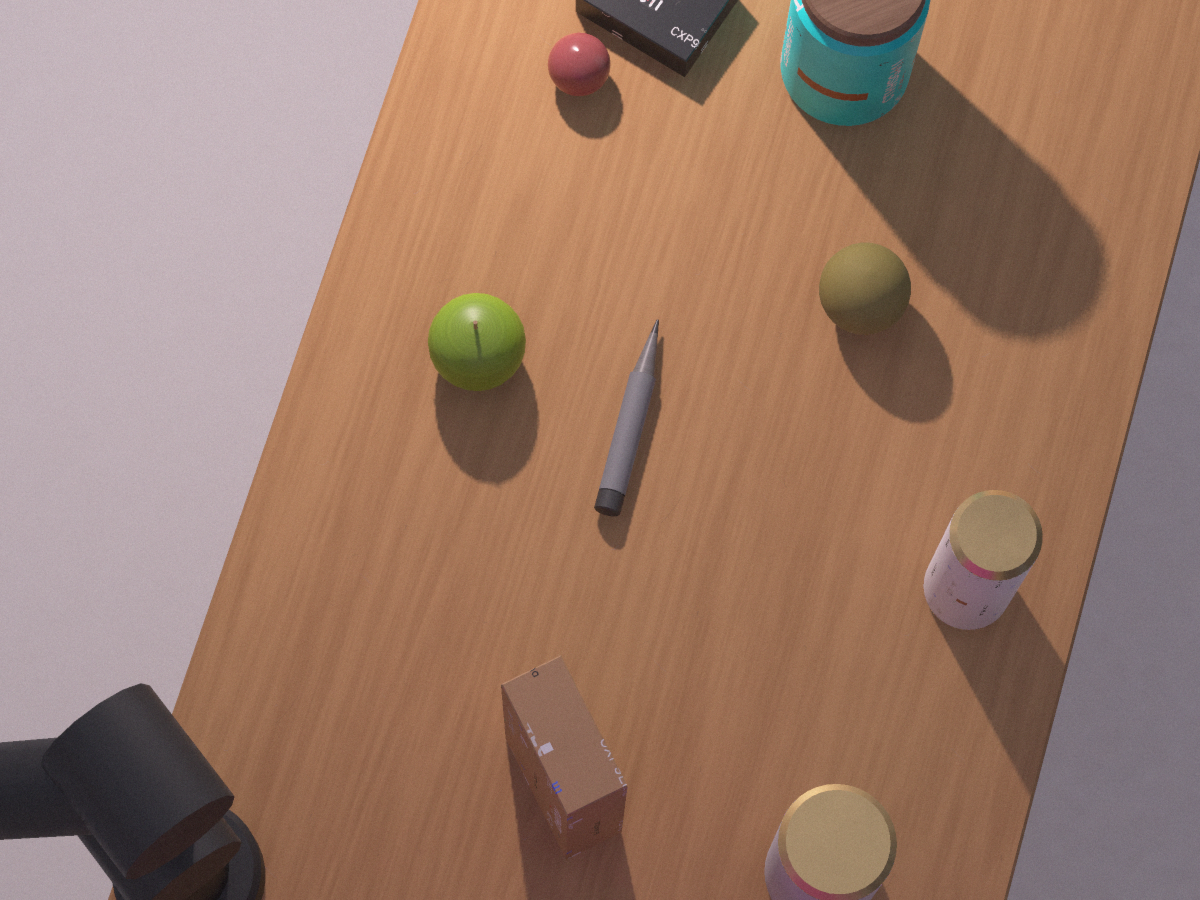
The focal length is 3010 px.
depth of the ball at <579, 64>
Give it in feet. 6.2 ft
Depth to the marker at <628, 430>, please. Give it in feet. 6.0 ft
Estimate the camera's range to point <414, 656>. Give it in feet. 6.0 ft
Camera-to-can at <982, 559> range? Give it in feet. 5.6 ft
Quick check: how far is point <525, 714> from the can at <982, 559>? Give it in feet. 0.9 ft
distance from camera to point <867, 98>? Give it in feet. 6.1 ft
